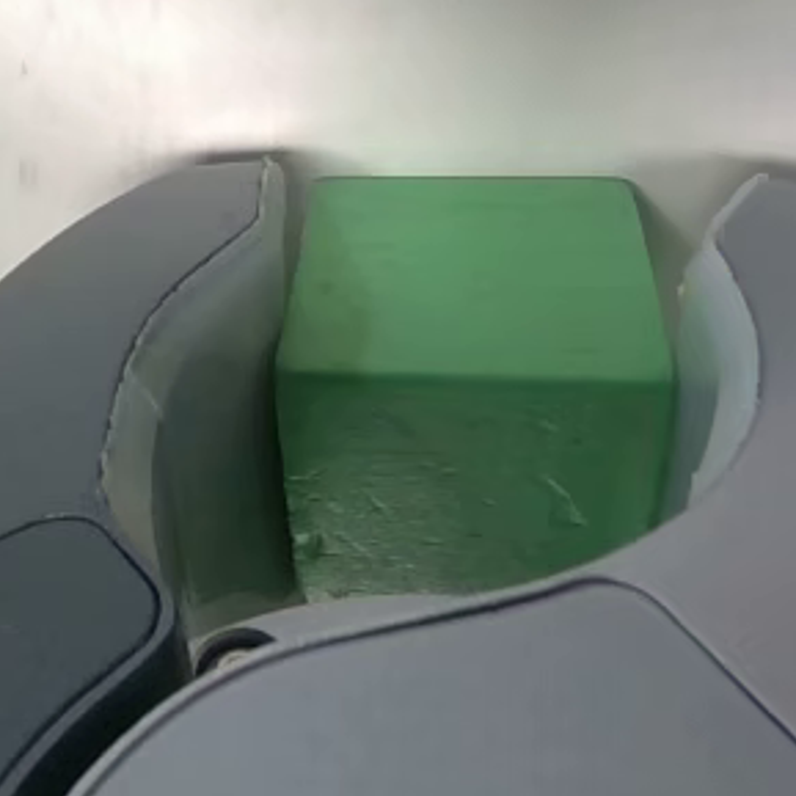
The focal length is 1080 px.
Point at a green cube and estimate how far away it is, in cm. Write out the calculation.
Pixel: (477, 381)
Endpoints: (280, 392), (670, 371)
Span in pixels = sqrt((670 - 280)**2 + (392 - 371)**2) = 391 px
Physical span ~ 3.9 cm
Distance = focal length * physical span / span in pixels = 1080 * 3.9 / 391 = 10.8 cm
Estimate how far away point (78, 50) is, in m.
0.14
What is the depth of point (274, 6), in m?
0.13
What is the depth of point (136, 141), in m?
0.14
